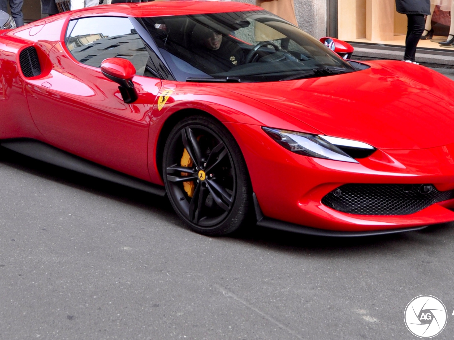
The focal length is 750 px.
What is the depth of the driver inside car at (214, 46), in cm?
454.7
